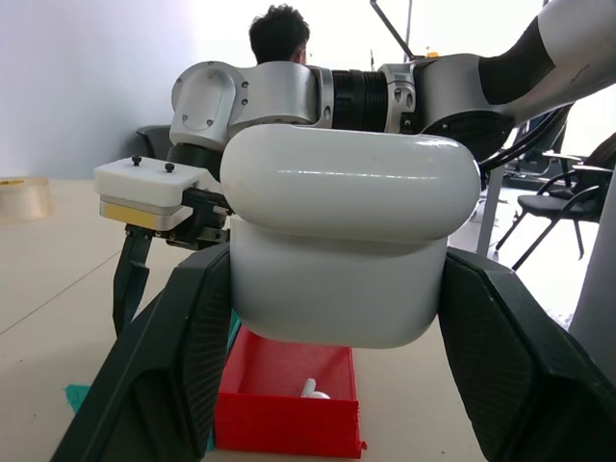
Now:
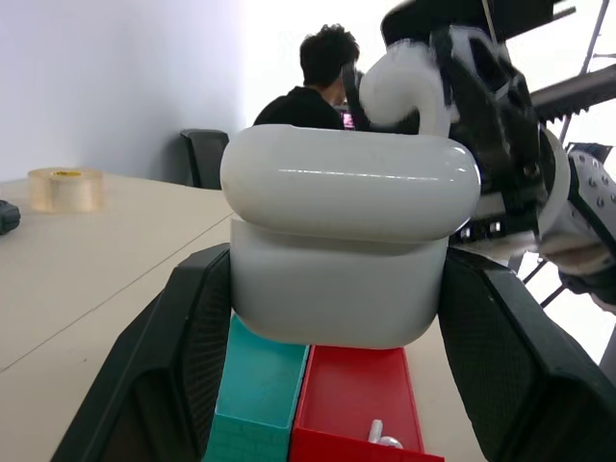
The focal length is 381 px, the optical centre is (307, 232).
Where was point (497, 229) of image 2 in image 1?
hidden
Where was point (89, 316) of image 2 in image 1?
[28, 317]
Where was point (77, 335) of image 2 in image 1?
[15, 337]
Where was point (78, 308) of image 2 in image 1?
[18, 311]
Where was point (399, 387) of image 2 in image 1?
[338, 349]
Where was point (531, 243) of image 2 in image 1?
hidden
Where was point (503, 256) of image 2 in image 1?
hidden
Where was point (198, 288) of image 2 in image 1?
on the gripper
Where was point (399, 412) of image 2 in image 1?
[335, 372]
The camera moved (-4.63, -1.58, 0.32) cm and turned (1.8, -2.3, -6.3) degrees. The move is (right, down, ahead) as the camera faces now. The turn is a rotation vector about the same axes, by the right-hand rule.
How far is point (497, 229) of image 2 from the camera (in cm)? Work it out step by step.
In image 1: hidden, so can't triangulate
Depth by eye: about 14.5 cm
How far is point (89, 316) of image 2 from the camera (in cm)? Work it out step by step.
In image 1: (28, 317)
Lens distortion: small
Without the rotation = (28, 317) rotated by (-1.8, 2.3, 6.3) degrees = (41, 297)
Parallax in x = 41 - 89 = -48 px
Pixels from centre = 41 - 307 = -266 px
Depth = (focal length * move right - pixels from centre * move ahead) / parallax = (381 * (-4.63) - (-266) * 0.32) / (-48) = (-1764.03 - (-85.12)) / (-48) = -1678.91 / (-48) = 35.0 cm
